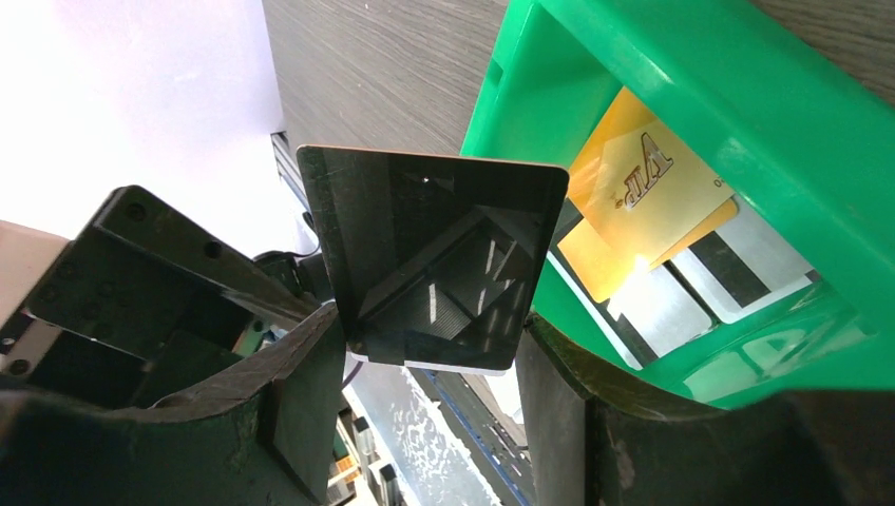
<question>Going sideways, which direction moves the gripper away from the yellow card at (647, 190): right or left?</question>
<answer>left</answer>
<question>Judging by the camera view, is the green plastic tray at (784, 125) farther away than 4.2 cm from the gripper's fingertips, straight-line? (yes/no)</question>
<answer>yes</answer>
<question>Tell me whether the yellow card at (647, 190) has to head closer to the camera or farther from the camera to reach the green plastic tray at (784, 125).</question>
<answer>closer</answer>
